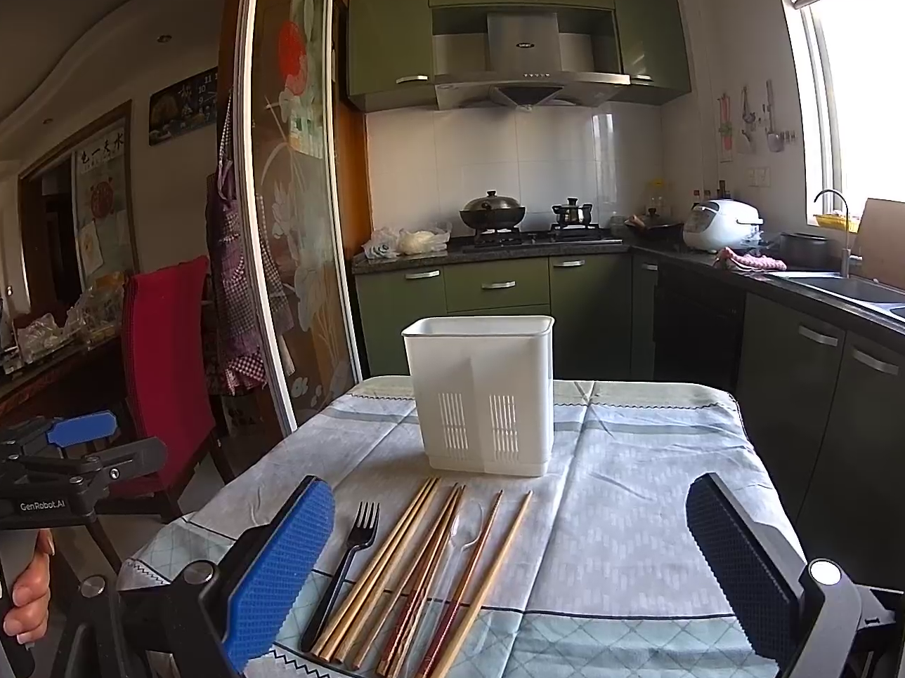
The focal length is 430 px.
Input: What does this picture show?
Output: A kitchen with green cabinets is seen behind a cloth-covered table holding a white plastic container, chopsticks, a fork and a clear spoon, with gripper jaws in the foreground.
Input: the black plastic fork at (343, 567) vs the white plastic utensil holder at (484, 395), which is further away
Output: the white plastic utensil holder
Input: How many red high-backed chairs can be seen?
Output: There is one red high-backed chair.
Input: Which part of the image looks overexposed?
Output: The window at the upper right is washed out by bright daylight.
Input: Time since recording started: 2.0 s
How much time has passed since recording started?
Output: 2.0 seconds
Input: check: width of the white plastic utensil holder at (484, 395) < 30 centimetres? Return a boolean.
Output: true
